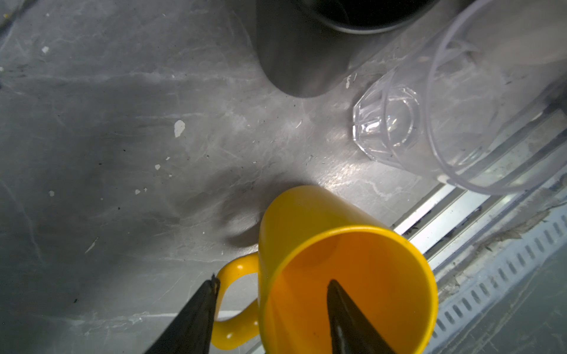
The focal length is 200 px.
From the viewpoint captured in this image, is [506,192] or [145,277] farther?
[145,277]

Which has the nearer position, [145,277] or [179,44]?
[179,44]

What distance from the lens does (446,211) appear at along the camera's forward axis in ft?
0.623

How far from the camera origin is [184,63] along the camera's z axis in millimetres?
158

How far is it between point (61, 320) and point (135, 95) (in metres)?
0.207

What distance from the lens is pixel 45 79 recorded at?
6.07 inches

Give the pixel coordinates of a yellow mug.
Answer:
(337,276)

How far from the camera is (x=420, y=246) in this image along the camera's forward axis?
19.4 centimetres

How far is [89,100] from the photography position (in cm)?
15.8

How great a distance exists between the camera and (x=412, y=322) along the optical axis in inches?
3.83

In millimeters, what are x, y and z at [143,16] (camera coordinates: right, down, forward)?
(-99, -118, 152)

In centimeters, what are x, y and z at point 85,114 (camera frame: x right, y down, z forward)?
(-15.1, -5.0, 15.9)

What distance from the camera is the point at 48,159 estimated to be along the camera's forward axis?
163 mm

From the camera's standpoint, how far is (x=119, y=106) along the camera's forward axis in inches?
6.30

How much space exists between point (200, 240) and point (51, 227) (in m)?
0.128

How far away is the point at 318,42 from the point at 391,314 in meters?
0.133

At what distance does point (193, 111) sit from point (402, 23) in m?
0.145

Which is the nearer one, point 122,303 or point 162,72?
point 162,72
